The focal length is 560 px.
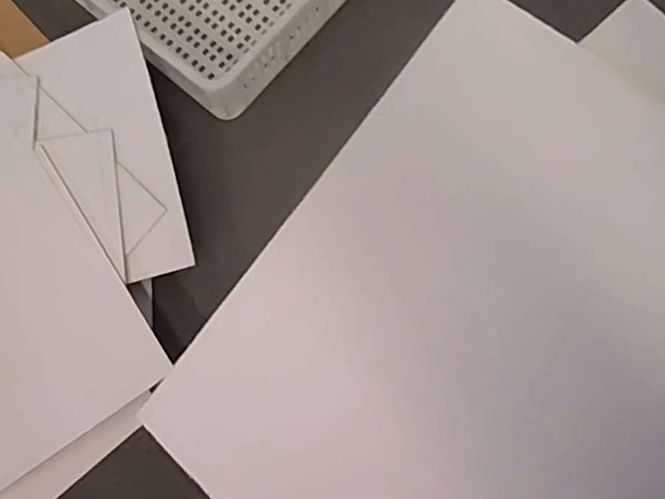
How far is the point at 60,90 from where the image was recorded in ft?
2.608

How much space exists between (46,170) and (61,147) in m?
0.041

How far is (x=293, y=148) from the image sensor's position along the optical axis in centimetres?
92.8

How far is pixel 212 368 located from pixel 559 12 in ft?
3.135

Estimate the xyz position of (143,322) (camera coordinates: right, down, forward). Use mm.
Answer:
(-272, 98, 784)

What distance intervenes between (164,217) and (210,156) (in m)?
0.160

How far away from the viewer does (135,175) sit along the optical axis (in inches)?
30.95

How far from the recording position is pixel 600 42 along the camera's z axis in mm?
339

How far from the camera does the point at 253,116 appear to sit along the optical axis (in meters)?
0.906

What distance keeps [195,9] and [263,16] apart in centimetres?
12.2

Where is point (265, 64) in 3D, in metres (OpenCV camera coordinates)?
(-0.113, -0.306, 0.869)

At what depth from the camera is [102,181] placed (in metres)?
0.791

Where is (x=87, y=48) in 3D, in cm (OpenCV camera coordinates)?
(-37.4, -30.6, 77.5)

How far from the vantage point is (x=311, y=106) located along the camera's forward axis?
93.4 centimetres

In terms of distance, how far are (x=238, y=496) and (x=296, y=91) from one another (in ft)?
2.203

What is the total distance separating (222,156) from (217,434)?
55.9 centimetres

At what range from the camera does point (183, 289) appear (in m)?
0.881

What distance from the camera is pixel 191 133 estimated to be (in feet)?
2.880
